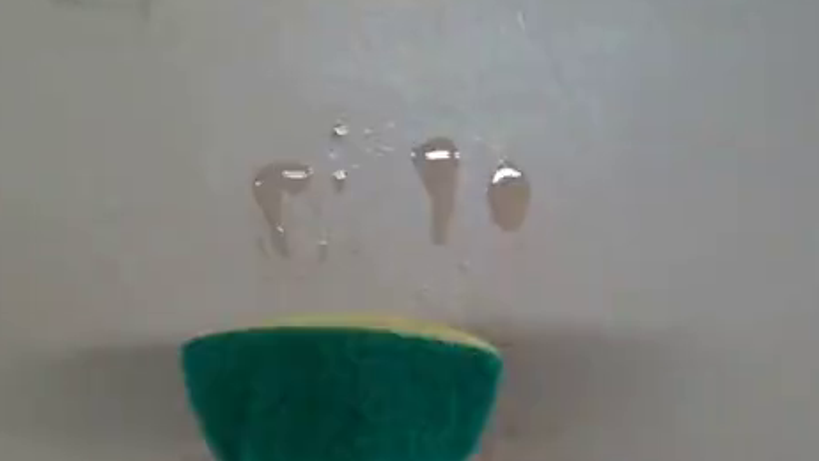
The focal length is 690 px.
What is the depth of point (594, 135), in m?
0.19
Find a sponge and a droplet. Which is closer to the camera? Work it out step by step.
Sponge: pixel (343, 419), depth: about 12.5 cm
Droplet: pixel (436, 160), depth: about 19.3 cm
Compare the depths: 12.5 < 19.3
Closer to the camera: sponge
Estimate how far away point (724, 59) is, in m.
0.18
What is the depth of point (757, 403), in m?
0.20
